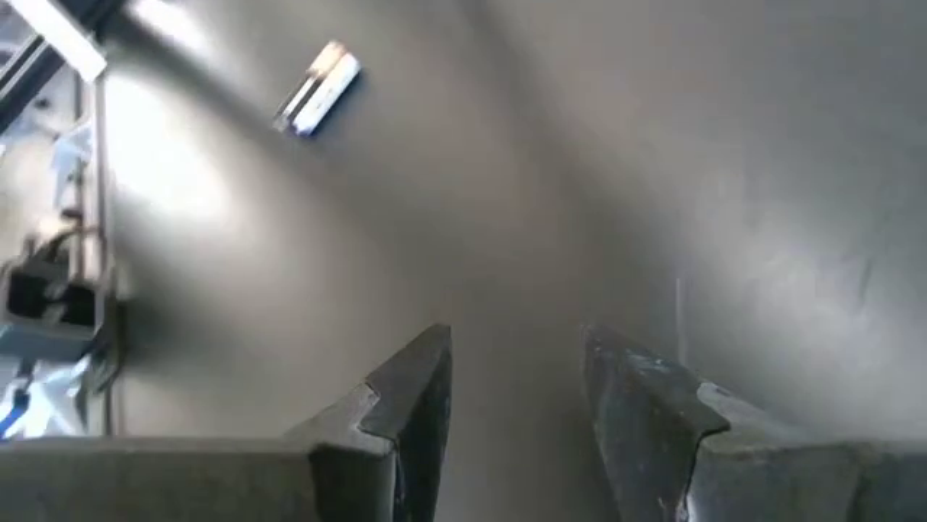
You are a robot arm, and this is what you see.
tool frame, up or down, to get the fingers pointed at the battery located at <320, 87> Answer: Up.
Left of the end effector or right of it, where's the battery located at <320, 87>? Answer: Left.
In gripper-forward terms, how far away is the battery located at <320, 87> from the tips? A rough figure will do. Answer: Approximately 0.16m.
